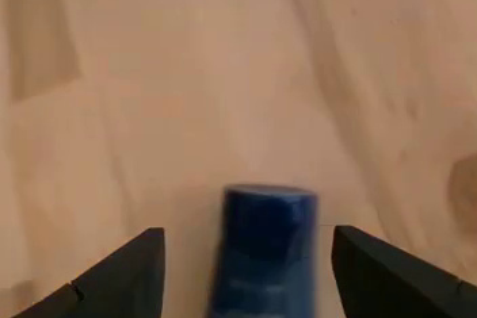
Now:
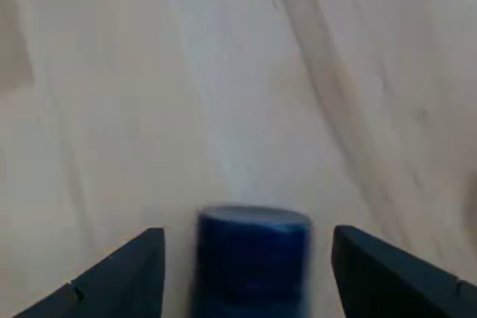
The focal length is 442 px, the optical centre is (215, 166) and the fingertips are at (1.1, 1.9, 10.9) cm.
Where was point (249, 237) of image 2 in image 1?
[266, 207]
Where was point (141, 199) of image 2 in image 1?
[174, 177]
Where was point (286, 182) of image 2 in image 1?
[296, 164]
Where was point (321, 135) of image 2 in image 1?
[326, 125]
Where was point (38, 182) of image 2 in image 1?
[86, 164]
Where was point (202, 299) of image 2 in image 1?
[228, 254]
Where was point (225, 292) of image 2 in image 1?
[246, 250]
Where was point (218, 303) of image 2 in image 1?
[242, 259]
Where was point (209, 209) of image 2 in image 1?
[232, 185]
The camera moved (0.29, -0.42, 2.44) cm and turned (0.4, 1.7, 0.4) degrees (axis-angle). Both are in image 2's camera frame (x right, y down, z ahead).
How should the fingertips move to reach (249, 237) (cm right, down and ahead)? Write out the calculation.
Match in image 1: (266, 207)
Lens distortion: small
With the camera's turn undone = (266, 207) rotated by (-0.4, -1.7, -0.4) degrees = (253, 210)
Parallax in y = 210 - 237 = -27 px
Pixels from centre = 210 - 166 = 44 px
Depth = (focal length × move down - pixels from centre × move ahead) / parallax = (442 × (-0.42) - 44 × 2.44) / (-27) = (-185.64 - 107.36) / (-27) = -293 / (-27) = 10.9 cm
Right of the camera = (x - centre x) × depth / focal length = (249 - 215) × 10.9 / 442 = 0.8 cm
Down from the camera = (y - centre y) × depth / focal length = (237 - 166) × 10.9 / 442 = 1.8 cm
Offset = (right, down, depth) - fingertips = (0.8, 1.8, 10.9) - (1.1, 1.9, 10.9) = (-0.3, -0.1, 0.0) cm
Would the fingertips close on that exact spot? yes
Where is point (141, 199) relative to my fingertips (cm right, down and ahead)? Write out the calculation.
Match in image 1: (174, 177)
Lens distortion: small
With the camera's turn undone = (174, 177) rotated by (-0.4, -1.7, -0.4) degrees = (161, 180)
Parallax in x = 161 - 141 = 20 px
Pixels from centre = 161 - 215 = -54 px
Depth = (focal length × move right - pixels from centre × move ahead) / parallax = (442 × 0.29 - (-54) × 2.44) / 20 = (128.18 - (-131.76)) / 20 = 259.94 / 20 = 13.0 cm
Right of the camera = (x - centre x) × depth / focal length = (141 - 215) × 13.0 / 442 = -2.2 cm
Down from the camera = (y - centre y) × depth / focal length = (199 - 166) × 13.0 / 442 = 1.0 cm
Offset = (right, down, depth) - fingertips = (-2.2, 1.0, 13.0) - (1.1, 1.9, 10.9) = (-3.3, -0.9, 2.1) cm
Would the fingertips close on that exact spot? no
